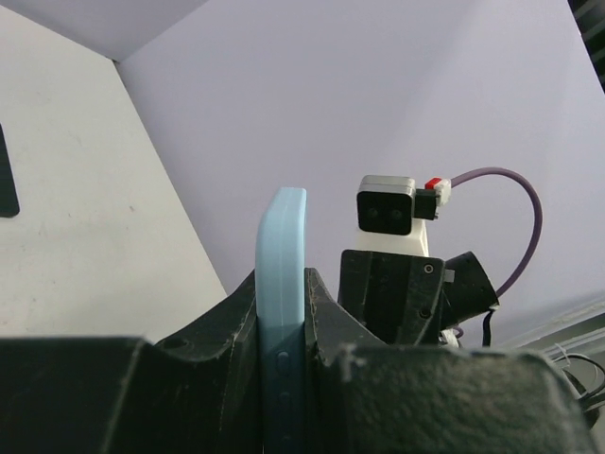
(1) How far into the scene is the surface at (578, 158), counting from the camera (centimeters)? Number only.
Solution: 77.2
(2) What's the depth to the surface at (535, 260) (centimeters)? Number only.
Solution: 80.6
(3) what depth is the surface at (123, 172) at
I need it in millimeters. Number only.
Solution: 706
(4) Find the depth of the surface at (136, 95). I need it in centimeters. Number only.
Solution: 90.5
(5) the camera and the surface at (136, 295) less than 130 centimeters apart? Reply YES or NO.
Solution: YES
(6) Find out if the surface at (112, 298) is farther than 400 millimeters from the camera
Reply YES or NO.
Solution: YES
